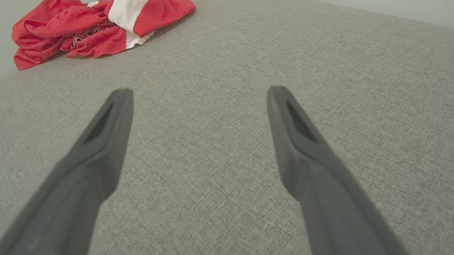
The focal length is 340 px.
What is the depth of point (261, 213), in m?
0.187
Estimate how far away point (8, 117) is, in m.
0.346
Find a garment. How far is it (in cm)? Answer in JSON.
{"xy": [97, 29], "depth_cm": 40.8}
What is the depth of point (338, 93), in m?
0.250
